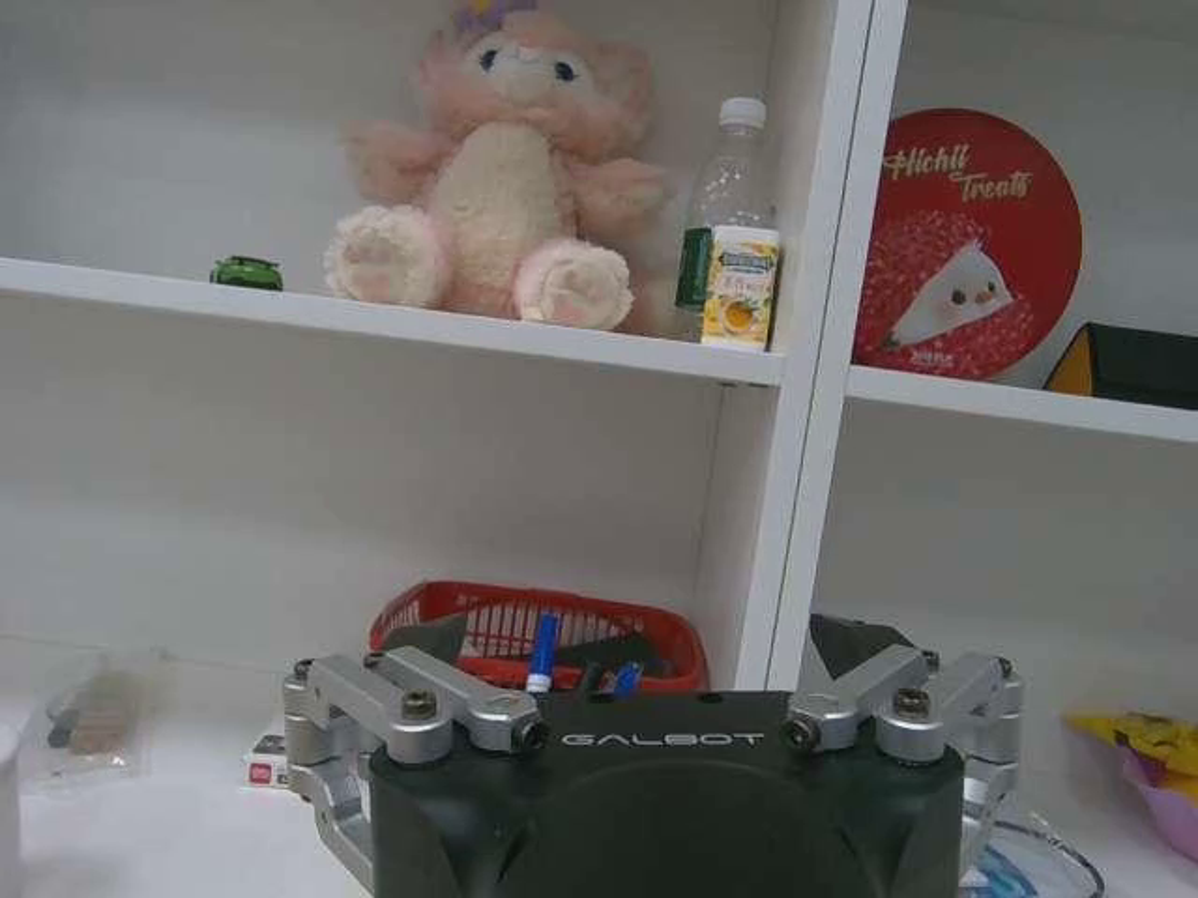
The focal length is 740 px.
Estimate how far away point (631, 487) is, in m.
0.686
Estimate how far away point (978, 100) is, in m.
0.638
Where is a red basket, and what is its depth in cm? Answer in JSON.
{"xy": [500, 616], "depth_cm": 69.2}
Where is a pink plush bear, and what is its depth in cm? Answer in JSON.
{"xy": [496, 195], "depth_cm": 53.2}
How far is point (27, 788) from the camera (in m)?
0.491
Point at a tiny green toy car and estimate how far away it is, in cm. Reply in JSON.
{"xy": [238, 270], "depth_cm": 47.7}
